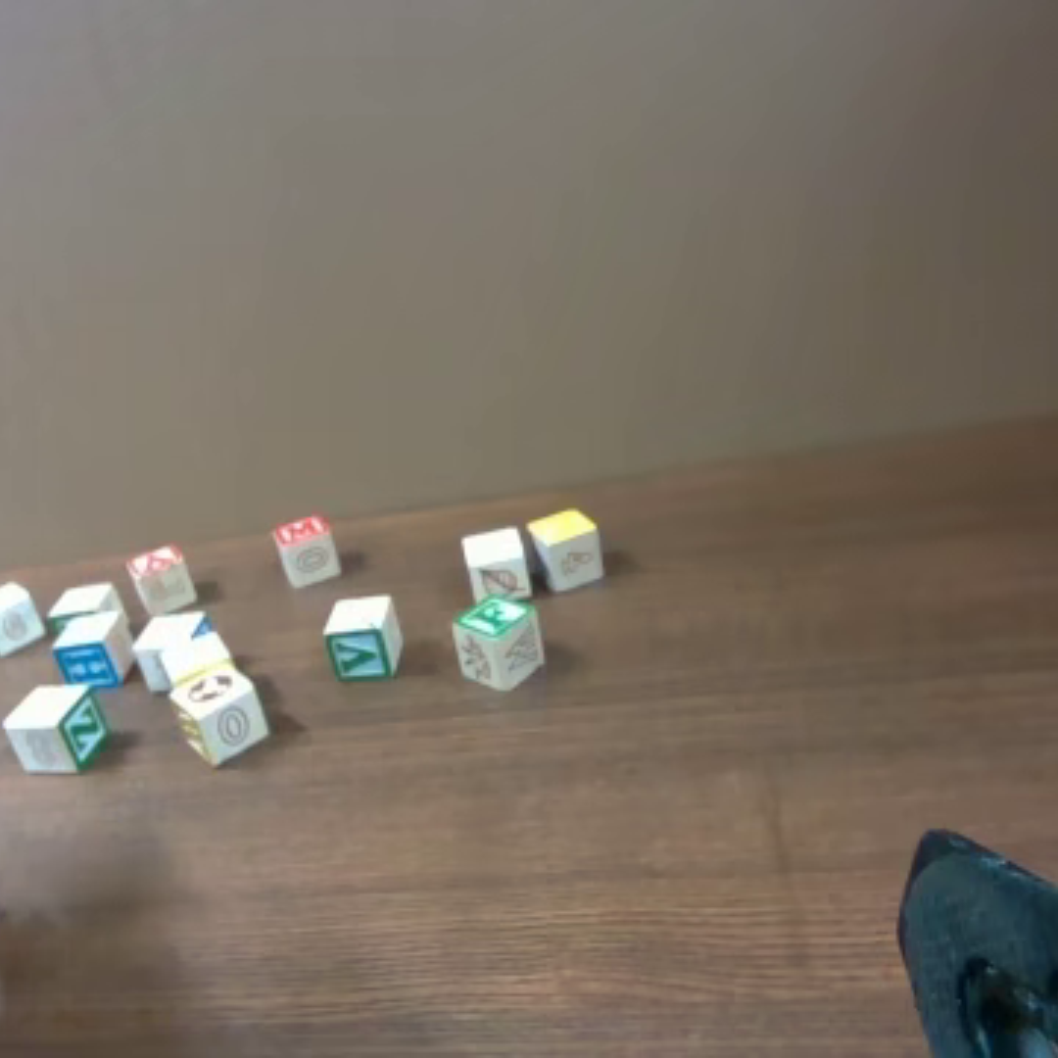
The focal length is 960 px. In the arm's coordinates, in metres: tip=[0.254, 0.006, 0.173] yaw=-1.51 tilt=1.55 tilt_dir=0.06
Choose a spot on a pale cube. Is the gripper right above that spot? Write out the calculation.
Pale cube: pixel (221, 706)
Where the gripper would land: below the image
Offset right in the image ≈ -0.132 m
Offset up in the image ≈ 0.274 m
Image right, in the arm's axes = (cos(yaw), sin(yaw)) = (cos(-1.51), sin(-1.51)) = (0.061, -0.998)
Image up, in the arm's axes = (-sin(yaw), cos(yaw)) = (0.998, 0.061)
Move = offset right · image right + offset up · image up = -0.132 · (0.061, -0.998) + 0.274 · (0.998, 0.061) = (0.265, 0.148) m
Target = tip + move = (0.254, 0.006) + (0.265, 0.148) = (0.519, 0.154) m
Length of the move = √(0.265² + 0.148²) = 0.304 m
Lined up (within 0.02 m)? 0.304 ≥ 0.02, so no
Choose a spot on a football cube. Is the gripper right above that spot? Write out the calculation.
Football cube: pixel (495, 630)
Where the gripper would land: below the image
Offset right in the image ≈ -0.008 m
Offset up in the image ≈ 0.299 m
Image right, in the arm's axes = (cos(yaw), sin(yaw)) = (cos(-1.51), sin(-1.51)) = (0.061, -0.998)
Image up, in the arm's axes = (-sin(yaw), cos(yaw)) = (0.998, 0.061)
Move = offset right · image right + offset up · image up = -0.008 · (0.061, -0.998) + 0.299 · (0.998, 0.061) = (0.298, 0.026) m
Target = tip + move = (0.254, 0.006) + (0.298, 0.026) = (0.552, 0.032) m
Length of the move = √(0.298² + 0.026²) = 0.299 m
Lined up (within 0.02 m)? 0.299 ≥ 0.02, so no
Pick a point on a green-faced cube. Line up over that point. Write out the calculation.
Green-faced cube: pixel (57, 730)
Where the gripper would land: below the image
Offset right in the image ≈ -0.212 m
Offset up in the image ≈ 0.279 m
Image right, in the arm's axes = (cos(yaw), sin(yaw)) = (cos(-1.51), sin(-1.51)) = (0.061, -0.998)
Image up, in the arm's axes = (-sin(yaw), cos(yaw)) = (0.998, 0.061)
Move = offset right · image right + offset up · image up = -0.212 · (0.061, -0.998) + 0.279 · (0.998, 0.061) = (0.266, 0.229) m
Target = tip + move = (0.254, 0.006) + (0.266, 0.229) = (0.520, 0.235) m
Length of the move = √(0.266² + 0.229²) = 0.351 m
Lined up before the move (within 0.02 m)? 0.351 ≥ 0.02, so no
